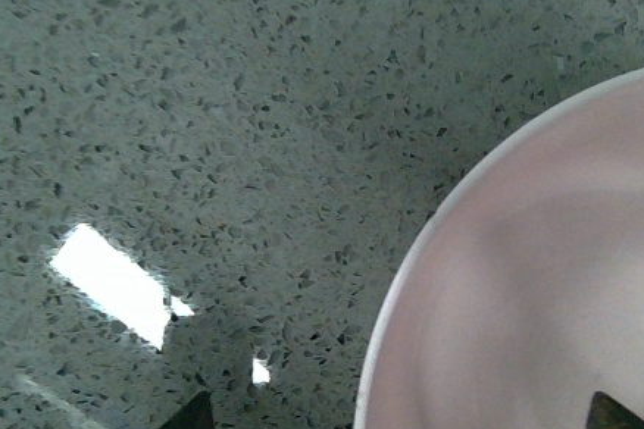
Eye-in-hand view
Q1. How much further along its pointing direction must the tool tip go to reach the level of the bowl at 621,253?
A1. 1.5 inches more.

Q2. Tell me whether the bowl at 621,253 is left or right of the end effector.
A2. Going by the photo, right.

